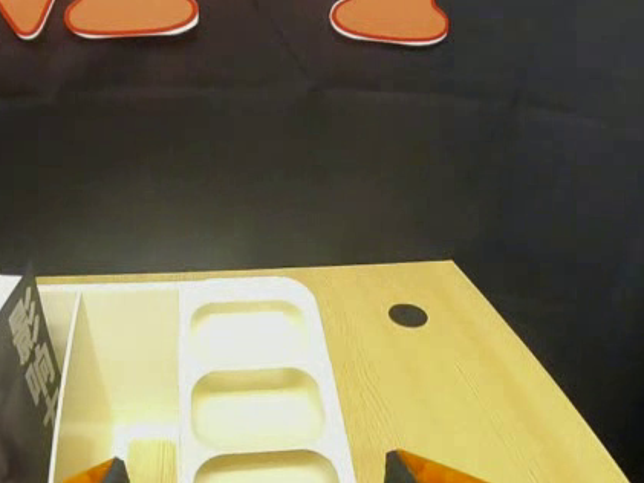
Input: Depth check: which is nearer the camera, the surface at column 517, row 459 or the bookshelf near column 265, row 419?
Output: The bookshelf near column 265, row 419.
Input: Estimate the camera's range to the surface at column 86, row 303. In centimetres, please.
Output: 35.3 centimetres.
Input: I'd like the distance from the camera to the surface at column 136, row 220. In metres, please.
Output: 0.628 metres.
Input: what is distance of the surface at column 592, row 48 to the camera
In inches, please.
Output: 23.6 inches.
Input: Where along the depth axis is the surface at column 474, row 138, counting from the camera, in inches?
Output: 26.1 inches.
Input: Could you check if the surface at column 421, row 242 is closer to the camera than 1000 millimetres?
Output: Yes.
